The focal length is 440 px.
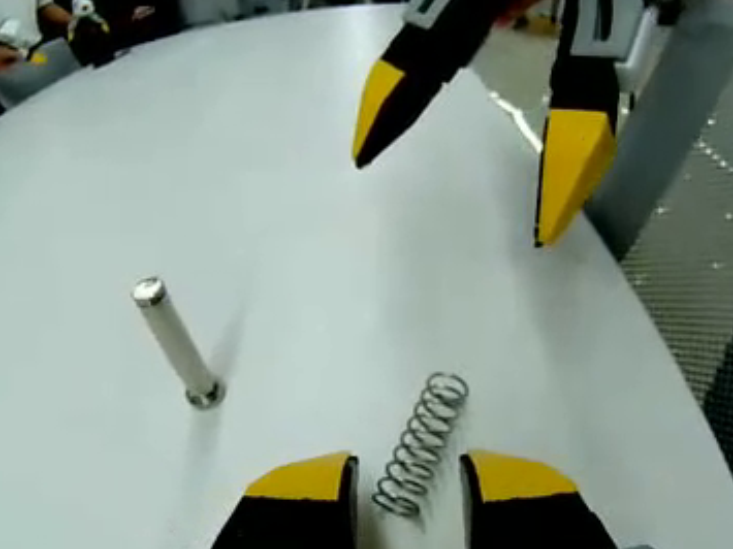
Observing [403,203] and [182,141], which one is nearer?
[403,203]

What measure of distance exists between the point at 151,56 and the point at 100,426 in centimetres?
109.0

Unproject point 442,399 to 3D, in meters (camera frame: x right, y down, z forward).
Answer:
(0.027, 0.046, 0.155)

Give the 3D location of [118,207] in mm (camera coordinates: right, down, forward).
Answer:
(-191, -48, 295)

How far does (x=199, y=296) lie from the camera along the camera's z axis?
0.211 metres

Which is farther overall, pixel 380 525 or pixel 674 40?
pixel 674 40

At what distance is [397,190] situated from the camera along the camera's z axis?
0.275m

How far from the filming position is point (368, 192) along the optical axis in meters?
0.276

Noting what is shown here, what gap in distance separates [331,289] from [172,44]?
120.8 cm

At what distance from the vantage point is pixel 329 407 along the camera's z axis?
158 mm

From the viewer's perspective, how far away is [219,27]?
120.2cm

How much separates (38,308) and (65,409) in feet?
0.299

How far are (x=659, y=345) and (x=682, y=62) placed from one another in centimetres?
16.5

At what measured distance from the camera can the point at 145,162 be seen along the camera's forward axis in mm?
356

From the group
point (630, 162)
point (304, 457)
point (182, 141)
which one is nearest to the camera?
point (304, 457)

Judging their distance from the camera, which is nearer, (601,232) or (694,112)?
(694,112)

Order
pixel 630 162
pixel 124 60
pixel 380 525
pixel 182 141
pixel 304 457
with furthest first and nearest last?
1. pixel 124 60
2. pixel 182 141
3. pixel 630 162
4. pixel 304 457
5. pixel 380 525

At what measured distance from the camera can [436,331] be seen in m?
0.183

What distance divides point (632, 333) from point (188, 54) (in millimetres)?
980

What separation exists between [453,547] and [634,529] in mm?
60

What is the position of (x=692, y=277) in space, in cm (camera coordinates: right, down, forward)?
(17.2, 0.4, 18.6)

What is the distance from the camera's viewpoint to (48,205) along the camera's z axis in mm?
319

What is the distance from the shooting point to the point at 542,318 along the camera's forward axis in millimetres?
181
